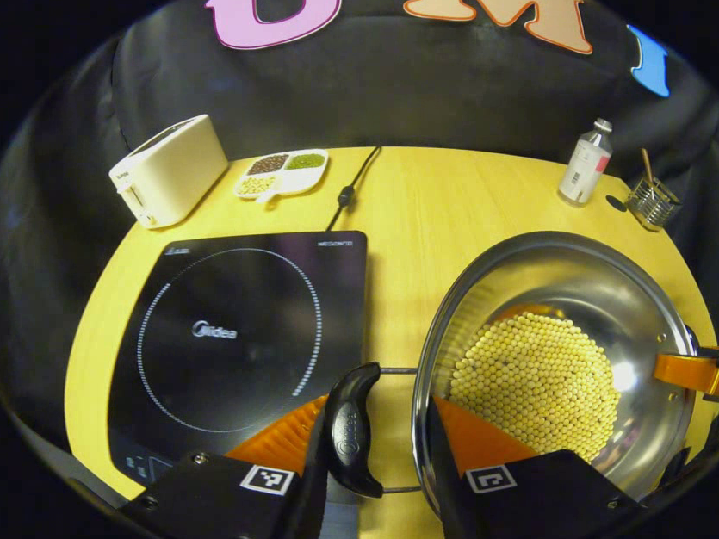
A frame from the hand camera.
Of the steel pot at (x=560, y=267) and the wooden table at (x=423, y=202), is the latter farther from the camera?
Yes
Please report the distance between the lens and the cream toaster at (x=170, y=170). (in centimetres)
Roughly 33.1 centimetres.
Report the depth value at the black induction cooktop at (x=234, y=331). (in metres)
Roughly 0.209 metres.
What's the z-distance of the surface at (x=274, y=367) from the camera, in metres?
Around 0.187 metres.
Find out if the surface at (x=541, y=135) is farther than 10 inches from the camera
Yes
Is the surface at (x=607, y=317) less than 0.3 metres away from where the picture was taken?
Yes
